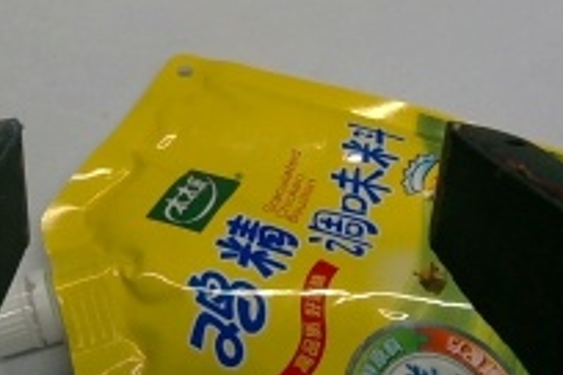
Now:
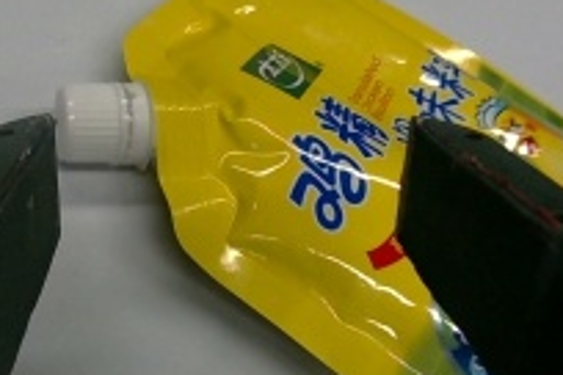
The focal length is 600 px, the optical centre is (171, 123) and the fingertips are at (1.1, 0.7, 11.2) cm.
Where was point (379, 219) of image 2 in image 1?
[280, 342]
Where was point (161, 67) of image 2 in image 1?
[78, 234]
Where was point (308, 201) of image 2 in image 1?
[208, 342]
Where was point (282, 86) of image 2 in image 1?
[186, 222]
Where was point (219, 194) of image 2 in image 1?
[127, 354]
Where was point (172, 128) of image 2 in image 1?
[76, 302]
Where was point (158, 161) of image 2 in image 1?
[69, 337]
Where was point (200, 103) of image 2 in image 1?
[101, 269]
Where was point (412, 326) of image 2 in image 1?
out of view
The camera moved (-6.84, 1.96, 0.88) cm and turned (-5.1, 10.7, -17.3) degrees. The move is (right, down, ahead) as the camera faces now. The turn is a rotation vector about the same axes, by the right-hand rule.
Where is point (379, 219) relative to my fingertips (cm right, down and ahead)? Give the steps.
In image 1: (280, 342)
Lens distortion: small
With the camera's turn undone = (280, 342) rotated by (5.1, -10.7, 17.3) degrees = (107, 288)
Shift in x = 107 - 379 = -272 px
Pixels from centre = 107 - 171 = -64 px
Depth = (focal length · move right - pixels from centre · move ahead) / shift = (600 · (-6.84) - (-64) · 0.88) / (-272) = (-4104 - (-56.32)) / (-272) = -4047.68 / (-272) = 14.9 cm
Right of the camera = (x - centre x) · depth / focal length = (379 - 171) · 14.9 / 600 = 5.2 cm
Down from the camera = (y - centre y) · depth / focal length = (219 - 123) · 14.9 / 600 = 2.4 cm
Offset = (right, down, depth) - fingertips = (5.2, 2.4, 14.9) - (1.1, 0.7, 11.2) = (4.1, 1.7, 3.7) cm
Between the fingers? no
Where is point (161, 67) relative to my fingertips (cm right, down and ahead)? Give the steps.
In image 1: (78, 234)
Lens distortion: small
With the camera's turn undone = (78, 234) rotated by (5.1, -10.7, 17.3) degrees = (-61, 133)
Shift in x = -61 - 161 = -222 px
Pixels from centre = -61 - 171 = -232 px
Depth = (focal length · move right - pixels from centre · move ahead) / shift = (600 · (-6.84) - (-232) · 0.88) / (-222) = (-4104 - (-204.16)) / (-222) = -3899.84 / (-222) = 17.6 cm
Right of the camera = (x - centre x) · depth / focal length = (161 - 171) · 17.6 / 600 = -0.3 cm
Down from the camera = (y - centre y) · depth / focal length = (67 - 123) · 17.6 / 600 = -1.6 cm
Offset = (right, down, depth) - fingertips = (-0.3, -1.6, 17.6) - (1.1, 0.7, 11.2) = (-1.4, -2.3, 6.4) cm
Between the fingers? no
